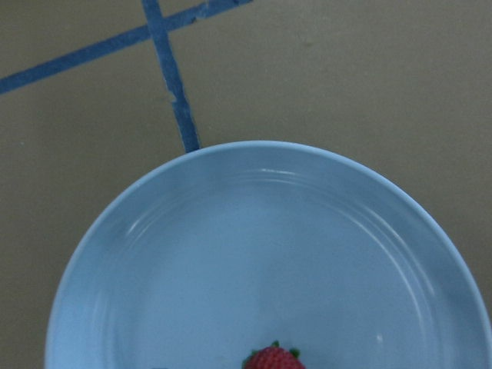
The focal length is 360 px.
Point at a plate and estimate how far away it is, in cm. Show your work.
Location: (243, 246)
Edges: (73, 255), (459, 255)
Span in the image = 459 - 73 = 386 px
Real span ≈ 18.5 cm
Distance from the camera = focal length × real span / span in the image = 360 × 18.5 / 386 = 17.3 cm
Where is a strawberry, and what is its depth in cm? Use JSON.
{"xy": [270, 357], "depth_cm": 17.6}
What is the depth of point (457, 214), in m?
0.182
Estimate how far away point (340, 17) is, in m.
0.201
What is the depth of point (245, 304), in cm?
18.3
